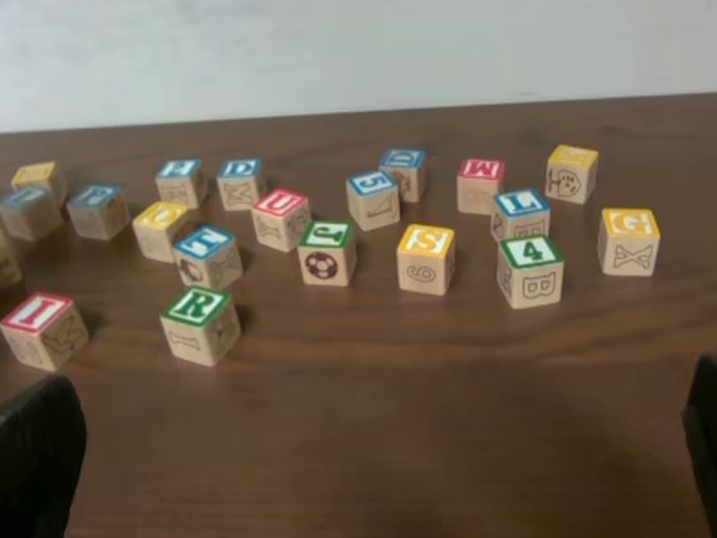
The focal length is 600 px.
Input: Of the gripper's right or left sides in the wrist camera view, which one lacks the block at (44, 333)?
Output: Right
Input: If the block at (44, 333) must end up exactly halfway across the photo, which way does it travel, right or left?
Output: Right
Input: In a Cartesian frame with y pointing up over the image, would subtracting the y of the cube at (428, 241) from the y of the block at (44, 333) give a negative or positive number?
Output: Negative
